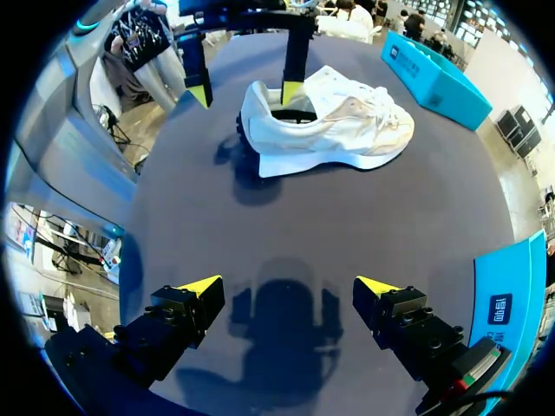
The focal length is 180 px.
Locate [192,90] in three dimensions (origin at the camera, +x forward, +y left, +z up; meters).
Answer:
(0.146, 0.107, 0.135)

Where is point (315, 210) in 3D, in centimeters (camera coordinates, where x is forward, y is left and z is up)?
(23.7, -3.3, 0.4)

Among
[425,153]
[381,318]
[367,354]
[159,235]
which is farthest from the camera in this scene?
[425,153]

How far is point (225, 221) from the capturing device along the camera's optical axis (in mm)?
231

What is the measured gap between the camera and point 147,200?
242 mm

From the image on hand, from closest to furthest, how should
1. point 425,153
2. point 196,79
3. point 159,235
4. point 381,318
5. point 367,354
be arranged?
point 381,318 → point 196,79 → point 367,354 → point 159,235 → point 425,153

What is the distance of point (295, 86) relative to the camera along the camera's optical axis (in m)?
0.157

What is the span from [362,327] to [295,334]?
86mm

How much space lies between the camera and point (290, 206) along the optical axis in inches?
9.40

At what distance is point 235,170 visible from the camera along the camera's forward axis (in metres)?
0.258

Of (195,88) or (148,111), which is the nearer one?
(195,88)

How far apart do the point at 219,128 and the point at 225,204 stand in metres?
0.157

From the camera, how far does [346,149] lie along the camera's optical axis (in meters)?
0.216

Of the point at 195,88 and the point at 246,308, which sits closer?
the point at 195,88

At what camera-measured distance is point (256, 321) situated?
18.8cm

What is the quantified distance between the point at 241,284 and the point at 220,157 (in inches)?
7.64

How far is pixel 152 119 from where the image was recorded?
1.435 metres

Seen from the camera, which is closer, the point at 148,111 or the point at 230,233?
the point at 230,233

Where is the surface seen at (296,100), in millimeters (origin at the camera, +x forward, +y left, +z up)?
(213, -9, 151)

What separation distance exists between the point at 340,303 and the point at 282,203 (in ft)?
0.488

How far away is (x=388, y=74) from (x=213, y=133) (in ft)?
1.817

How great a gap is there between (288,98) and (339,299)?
0.787 ft

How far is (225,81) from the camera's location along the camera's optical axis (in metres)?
0.355
